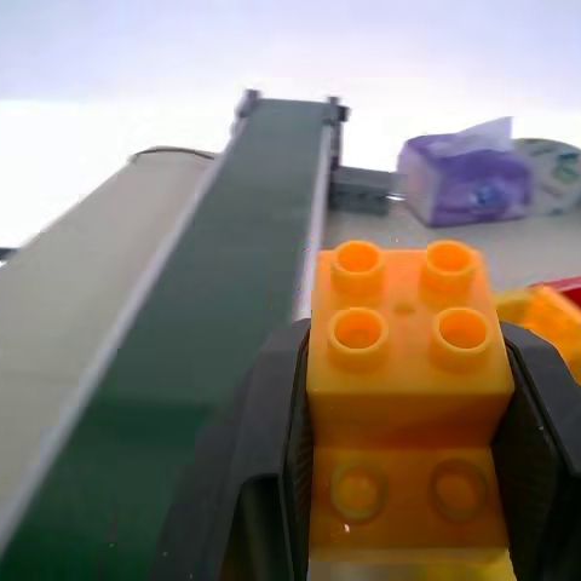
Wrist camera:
The true width of the block near (407,369) is 0.031 meters.
The distance between the lens and the block near (407,369) is 0.074 meters.
